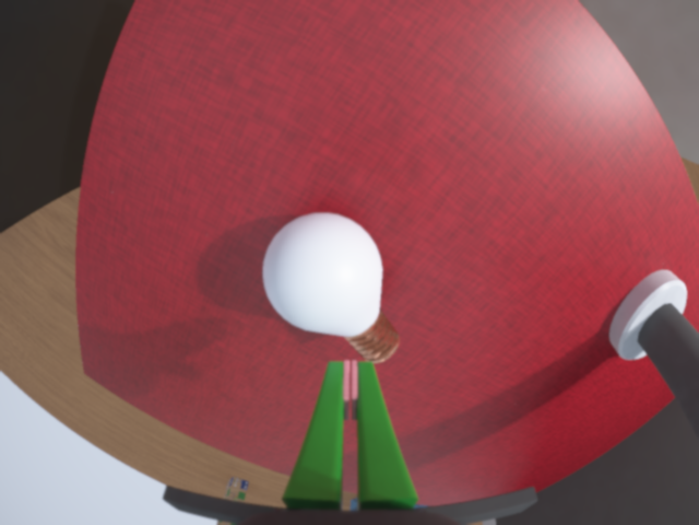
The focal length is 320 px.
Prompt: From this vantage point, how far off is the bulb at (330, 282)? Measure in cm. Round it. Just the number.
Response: 13

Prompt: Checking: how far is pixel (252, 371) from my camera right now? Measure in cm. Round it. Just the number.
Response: 24

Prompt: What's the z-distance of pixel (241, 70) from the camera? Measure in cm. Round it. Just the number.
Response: 13

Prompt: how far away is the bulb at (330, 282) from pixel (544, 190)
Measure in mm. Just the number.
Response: 135

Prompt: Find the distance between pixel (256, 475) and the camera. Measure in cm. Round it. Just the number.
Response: 215

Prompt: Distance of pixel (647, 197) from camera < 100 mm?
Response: No.

